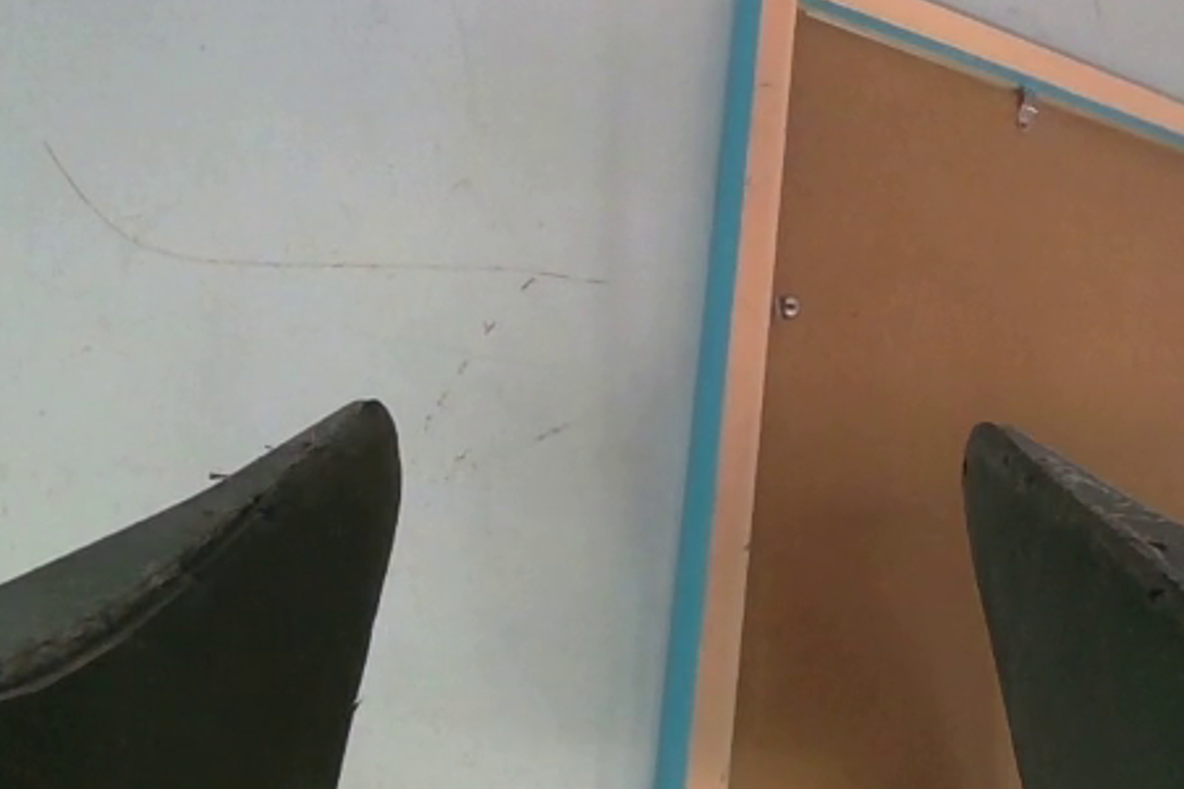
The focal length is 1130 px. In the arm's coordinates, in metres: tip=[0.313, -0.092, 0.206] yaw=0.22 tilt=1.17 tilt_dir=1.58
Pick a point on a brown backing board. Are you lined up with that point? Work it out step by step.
Brown backing board: at (1051, 279)
Going straight down, the gripper lands at: (378, 531)
Error right in the picture ≈ 0.257 m
Error up in the picture ≈ 0.102 m
Picture right, in the arm's axes = (cos(yaw), sin(yaw)) = (cos(0.22), sin(0.22)) = (0.976, 0.218)
Picture up, in the arm's axes = (-sin(yaw), cos(yaw)) = (-0.218, 0.976)
Move = error right × picture right + error up × picture up = 0.257 × (0.976, 0.218) + 0.102 × (-0.218, 0.976) = (0.229, 0.156) m
Target = tip + move = (0.313, -0.092) + (0.229, 0.156) = (0.542, 0.064) m
Length of the move = √(0.229² + 0.156²) = 0.277 m
Lined up (within 0.02 m)? 0.277 ≥ 0.02, so no
